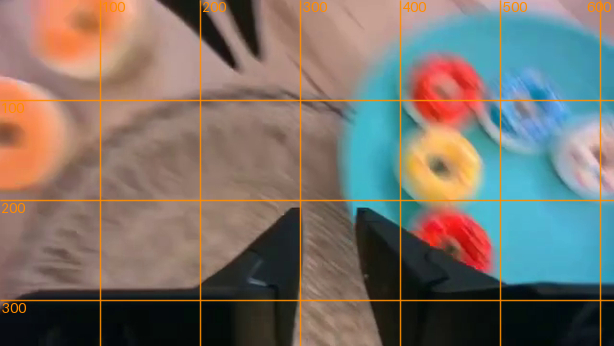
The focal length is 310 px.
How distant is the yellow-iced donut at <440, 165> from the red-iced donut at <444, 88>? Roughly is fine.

5 centimetres

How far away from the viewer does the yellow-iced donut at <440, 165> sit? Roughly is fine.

19 centimetres

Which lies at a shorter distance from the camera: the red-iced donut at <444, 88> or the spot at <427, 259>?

the spot at <427, 259>

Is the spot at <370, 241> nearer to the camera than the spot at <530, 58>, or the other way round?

the spot at <370, 241>

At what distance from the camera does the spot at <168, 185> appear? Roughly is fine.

23 centimetres

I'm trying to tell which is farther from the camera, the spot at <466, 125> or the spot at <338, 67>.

the spot at <338, 67>

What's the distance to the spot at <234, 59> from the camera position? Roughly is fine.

18 centimetres

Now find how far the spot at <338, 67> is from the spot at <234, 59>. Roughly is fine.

8 centimetres

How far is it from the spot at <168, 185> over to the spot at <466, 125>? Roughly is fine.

21 centimetres

